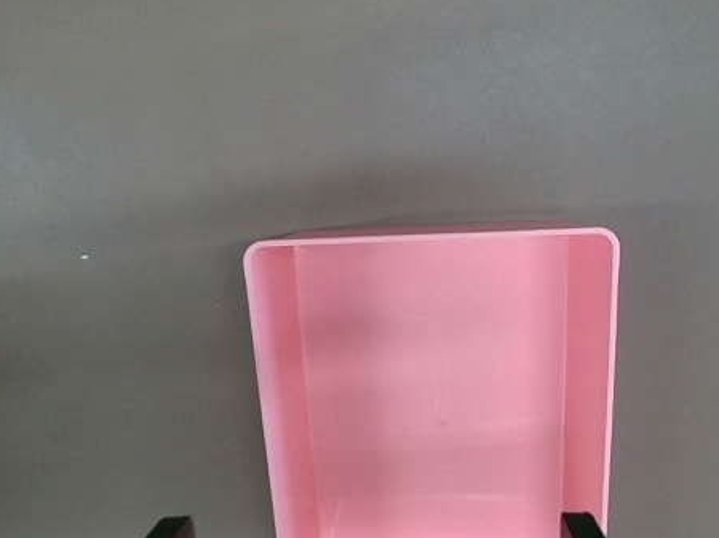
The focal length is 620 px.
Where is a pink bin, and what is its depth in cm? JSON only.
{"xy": [432, 431], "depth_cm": 53.5}
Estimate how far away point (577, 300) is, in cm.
47.3
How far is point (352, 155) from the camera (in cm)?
47.6
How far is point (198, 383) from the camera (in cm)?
52.6
